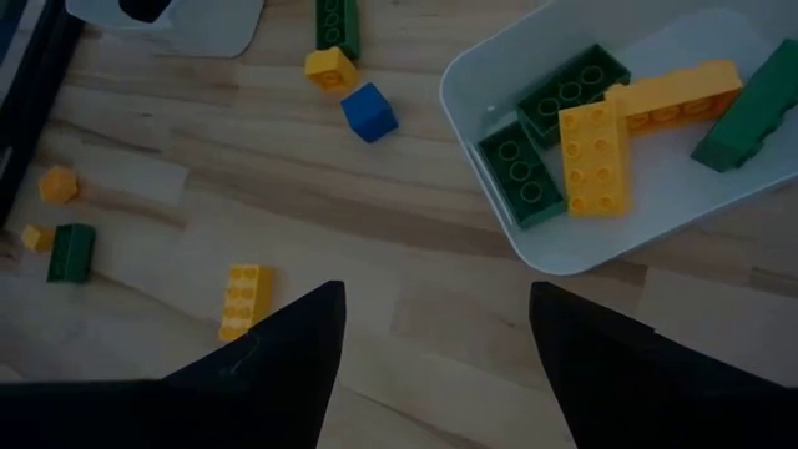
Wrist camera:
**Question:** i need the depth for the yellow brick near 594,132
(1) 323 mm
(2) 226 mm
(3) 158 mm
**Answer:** (2) 226 mm

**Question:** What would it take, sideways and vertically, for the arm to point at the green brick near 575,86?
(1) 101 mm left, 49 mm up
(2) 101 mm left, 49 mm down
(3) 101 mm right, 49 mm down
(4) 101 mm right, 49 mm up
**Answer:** (4) 101 mm right, 49 mm up

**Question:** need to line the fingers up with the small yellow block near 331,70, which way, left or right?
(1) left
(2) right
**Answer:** (1) left

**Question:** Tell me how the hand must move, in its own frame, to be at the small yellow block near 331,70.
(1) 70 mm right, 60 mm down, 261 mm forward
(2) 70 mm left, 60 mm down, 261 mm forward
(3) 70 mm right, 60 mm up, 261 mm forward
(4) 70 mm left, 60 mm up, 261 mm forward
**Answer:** (4) 70 mm left, 60 mm up, 261 mm forward

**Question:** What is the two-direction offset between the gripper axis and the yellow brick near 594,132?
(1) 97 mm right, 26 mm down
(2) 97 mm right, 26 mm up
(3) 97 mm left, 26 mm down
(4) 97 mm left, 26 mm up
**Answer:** (2) 97 mm right, 26 mm up

